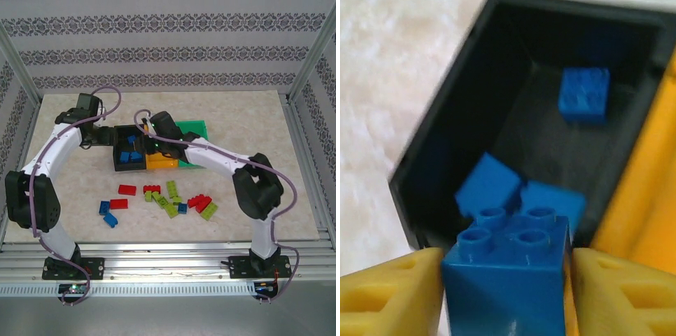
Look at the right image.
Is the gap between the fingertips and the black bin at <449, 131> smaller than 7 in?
Yep.
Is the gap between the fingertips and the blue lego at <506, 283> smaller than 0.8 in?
Yep.
